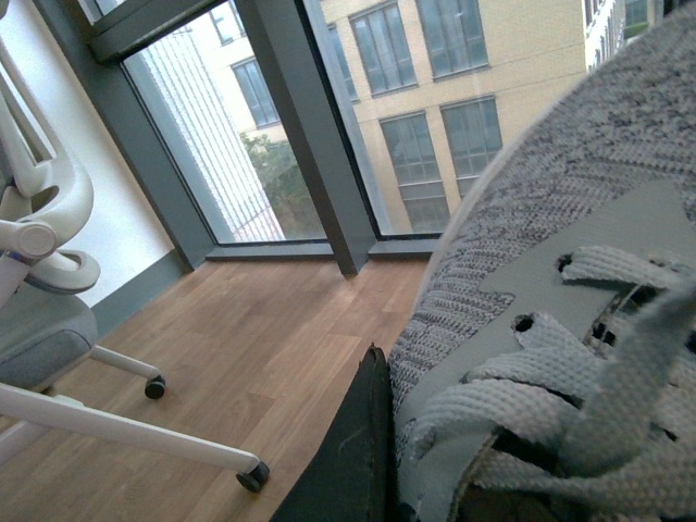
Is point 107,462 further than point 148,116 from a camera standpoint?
No

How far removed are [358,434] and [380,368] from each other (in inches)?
0.67

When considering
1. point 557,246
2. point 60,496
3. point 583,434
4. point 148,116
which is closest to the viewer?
point 583,434

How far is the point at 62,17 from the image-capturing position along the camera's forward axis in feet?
4.255

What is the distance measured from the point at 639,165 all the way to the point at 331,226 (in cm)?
121.2

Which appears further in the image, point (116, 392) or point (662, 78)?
point (116, 392)

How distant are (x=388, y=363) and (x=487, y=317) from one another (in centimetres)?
2.4

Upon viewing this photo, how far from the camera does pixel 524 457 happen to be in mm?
61

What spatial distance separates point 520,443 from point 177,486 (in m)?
0.957

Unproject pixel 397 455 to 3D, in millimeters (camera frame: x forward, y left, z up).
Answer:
(71, -8, -31)

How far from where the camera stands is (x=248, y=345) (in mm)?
1209

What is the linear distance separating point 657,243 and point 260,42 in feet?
3.719

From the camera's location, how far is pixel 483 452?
6.2 cm

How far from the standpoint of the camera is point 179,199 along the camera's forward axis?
1.641 metres

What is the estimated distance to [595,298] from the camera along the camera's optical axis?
0.070 m

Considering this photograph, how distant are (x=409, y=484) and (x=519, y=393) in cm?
2.2

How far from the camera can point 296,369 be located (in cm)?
104.9

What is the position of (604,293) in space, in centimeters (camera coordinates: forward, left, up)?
(7.0, -4.1, -0.4)

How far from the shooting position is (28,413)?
0.563 meters

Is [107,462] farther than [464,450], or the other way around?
[107,462]

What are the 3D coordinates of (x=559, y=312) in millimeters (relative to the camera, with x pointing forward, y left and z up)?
(71, -35, -7)

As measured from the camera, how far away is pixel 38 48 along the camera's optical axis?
1.303 meters

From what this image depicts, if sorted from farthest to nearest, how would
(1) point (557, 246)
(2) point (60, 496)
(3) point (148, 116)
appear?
(3) point (148, 116) > (2) point (60, 496) > (1) point (557, 246)
